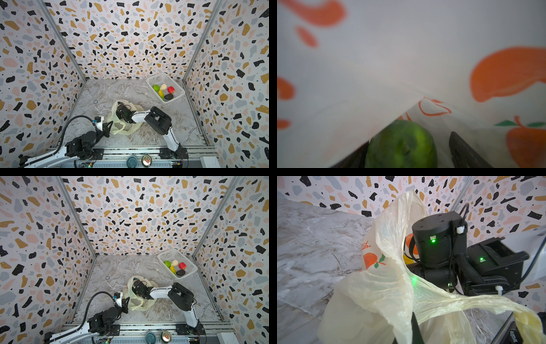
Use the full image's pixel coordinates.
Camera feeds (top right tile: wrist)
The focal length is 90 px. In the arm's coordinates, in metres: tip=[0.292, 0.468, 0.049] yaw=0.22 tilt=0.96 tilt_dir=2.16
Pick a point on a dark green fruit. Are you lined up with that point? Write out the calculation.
Dark green fruit: pixel (402, 145)
Going straight down, the gripper lands at: (408, 136)
Error right in the picture ≈ 0.005 m (measured parallel to the ground, though from here the point appears left of the landing spot)
Error up in the picture ≈ -0.003 m
Picture right, in the arm's axes = (cos(yaw), sin(yaw)) = (cos(0.22), sin(0.22)) = (0.976, 0.218)
Picture up, in the arm's axes = (-sin(yaw), cos(yaw)) = (-0.218, 0.976)
Move = error right * picture right + error up * picture up = 0.005 * (0.976, 0.218) + (-0.003) * (-0.218, 0.976) = (0.006, -0.002) m
Goal = tip + move = (0.292, 0.468) + (0.006, -0.002) = (0.298, 0.466) m
Length of the move = sqrt(0.006^2 + (-0.002)^2) = 0.006 m
Lined up (within 0.02 m)? 0.006 < 0.02, so yes
